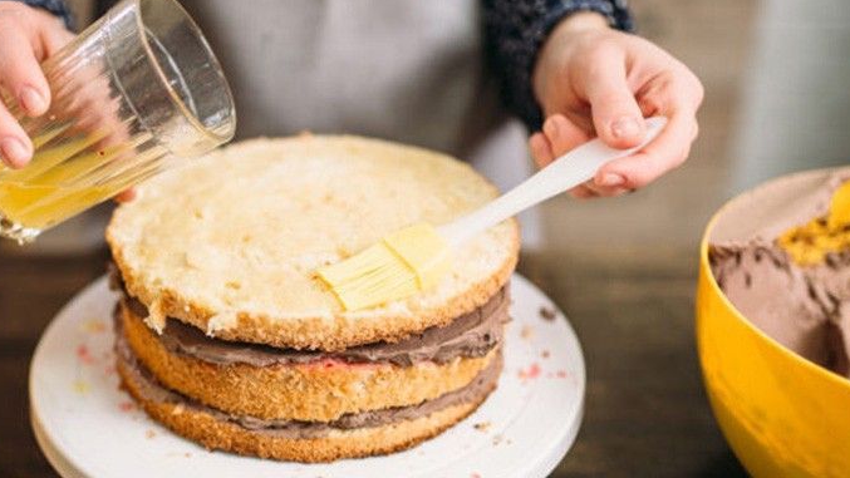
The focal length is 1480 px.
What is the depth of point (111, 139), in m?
0.687
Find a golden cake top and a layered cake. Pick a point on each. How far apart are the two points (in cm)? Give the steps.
Golden cake top: at (291, 230), depth ~ 74.9 cm
Layered cake: at (280, 320), depth ~ 68.3 cm
Gap in the image plane ~ 4.2 cm
Depth gap = 74.9 - 68.3 = 6.6 cm
Distance = sqrt(gap in the image plane**2 + depth gap**2) = sqrt(4.2**2 + 6.6**2) = 7.8 cm
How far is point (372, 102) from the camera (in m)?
1.001
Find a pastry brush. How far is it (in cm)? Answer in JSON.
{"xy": [436, 245], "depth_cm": 71.6}
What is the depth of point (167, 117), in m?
0.667
